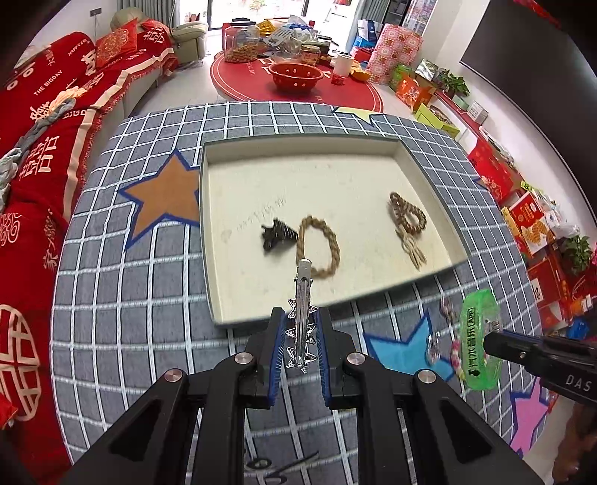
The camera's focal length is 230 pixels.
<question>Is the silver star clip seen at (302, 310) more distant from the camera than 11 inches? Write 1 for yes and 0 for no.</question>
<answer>0</answer>
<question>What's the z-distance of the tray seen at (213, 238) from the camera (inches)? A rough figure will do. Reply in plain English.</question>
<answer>Roughly 9 inches from the viewpoint.</answer>
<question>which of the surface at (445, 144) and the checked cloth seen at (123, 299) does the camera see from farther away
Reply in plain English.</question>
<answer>My answer is the surface at (445, 144).</answer>
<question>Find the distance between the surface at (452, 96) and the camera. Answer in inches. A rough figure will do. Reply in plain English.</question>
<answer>Looks like 57 inches.</answer>
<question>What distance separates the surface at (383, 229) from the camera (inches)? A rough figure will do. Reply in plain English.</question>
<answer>Estimated at 10 inches.</answer>
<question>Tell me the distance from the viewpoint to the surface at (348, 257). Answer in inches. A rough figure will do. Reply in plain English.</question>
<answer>Approximately 9 inches.</answer>
